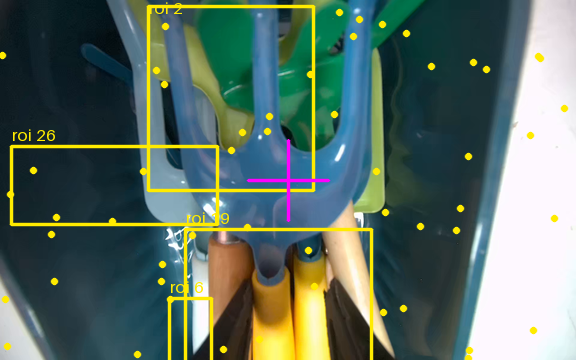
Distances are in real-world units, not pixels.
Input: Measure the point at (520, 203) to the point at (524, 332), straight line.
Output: 4.5 inches
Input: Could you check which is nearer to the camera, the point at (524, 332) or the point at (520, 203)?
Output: the point at (520, 203)
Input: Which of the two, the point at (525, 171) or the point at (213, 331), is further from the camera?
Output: the point at (525, 171)
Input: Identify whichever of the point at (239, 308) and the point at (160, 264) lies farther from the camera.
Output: the point at (160, 264)
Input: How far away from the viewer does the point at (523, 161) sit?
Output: 4.8 inches
